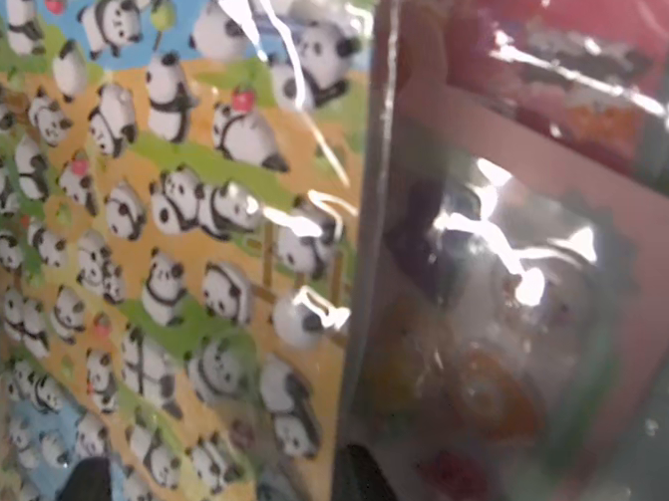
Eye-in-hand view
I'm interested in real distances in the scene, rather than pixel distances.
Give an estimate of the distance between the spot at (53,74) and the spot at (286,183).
Approx. 49 mm
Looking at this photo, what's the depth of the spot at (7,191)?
Approx. 127 mm
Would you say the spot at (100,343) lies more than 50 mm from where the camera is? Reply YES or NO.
YES
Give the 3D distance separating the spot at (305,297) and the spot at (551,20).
Approx. 48 mm
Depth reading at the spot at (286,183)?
Approx. 96 mm
